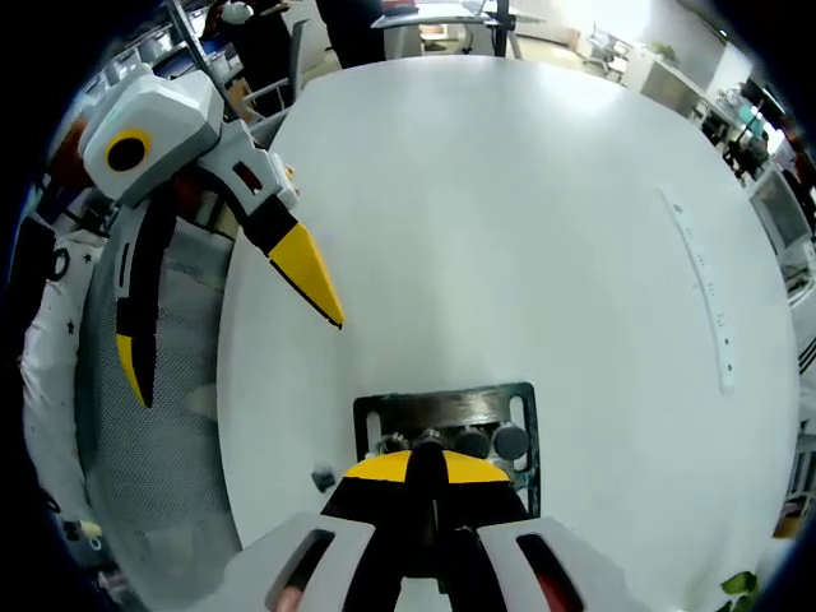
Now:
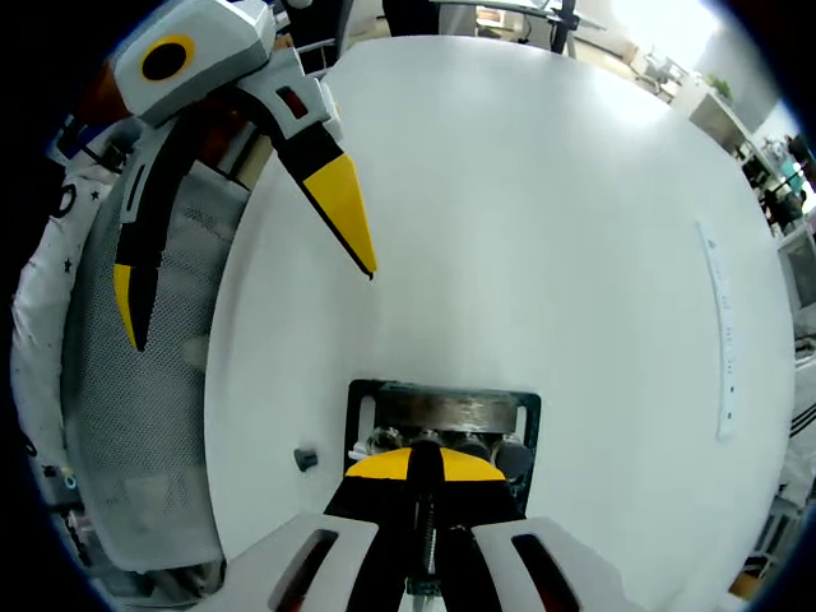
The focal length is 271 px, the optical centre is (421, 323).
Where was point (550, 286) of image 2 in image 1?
[520, 282]
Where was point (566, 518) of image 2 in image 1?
[583, 495]
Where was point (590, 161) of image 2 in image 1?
[542, 157]
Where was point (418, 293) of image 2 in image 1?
[401, 312]
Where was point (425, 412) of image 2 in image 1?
[425, 413]
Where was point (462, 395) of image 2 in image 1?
[455, 393]
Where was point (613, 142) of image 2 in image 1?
[562, 133]
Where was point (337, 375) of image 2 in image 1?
[339, 398]
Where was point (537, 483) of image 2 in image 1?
[546, 466]
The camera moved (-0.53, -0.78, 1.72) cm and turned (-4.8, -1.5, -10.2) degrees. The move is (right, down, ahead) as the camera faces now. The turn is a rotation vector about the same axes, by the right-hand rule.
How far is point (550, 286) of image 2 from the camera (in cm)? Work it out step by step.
In image 1: (520, 282)
Lens distortion: too large to triangulate
Depth by eye: about 19.9 cm
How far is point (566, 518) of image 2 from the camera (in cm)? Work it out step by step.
In image 1: (583, 495)
Lens distortion: too large to triangulate
Depth by eye: about 15.9 cm
